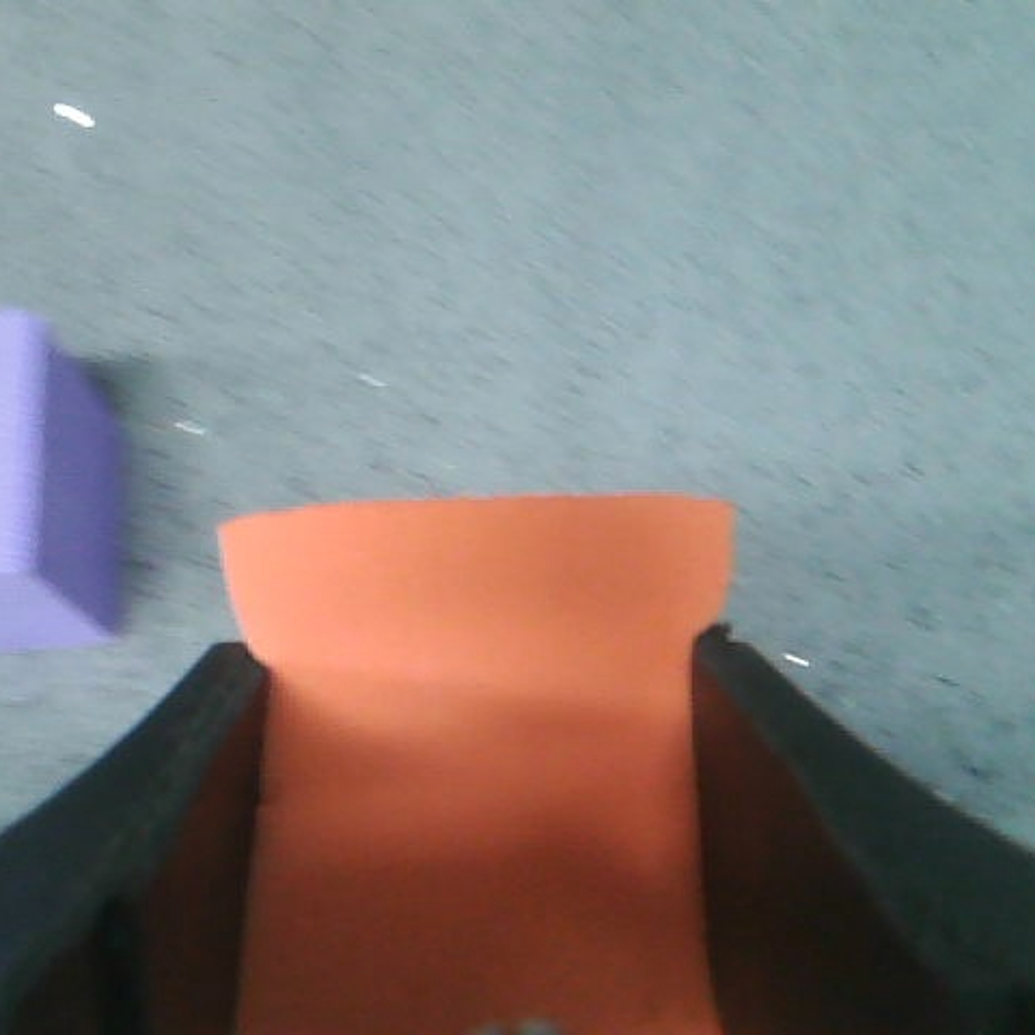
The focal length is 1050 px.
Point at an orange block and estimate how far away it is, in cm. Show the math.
Location: (479, 852)
Edges: (264, 765), (693, 765)
Size in the image = 693 - 264 = 429 px
True size ≈ 4.5 cm
Distance from the camera = focal length * true size / size in the image = 1050 * 4.5 / 429 = 11.0 cm
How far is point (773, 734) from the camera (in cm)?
9.4
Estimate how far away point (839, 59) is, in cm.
35.1
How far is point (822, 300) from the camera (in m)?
0.315
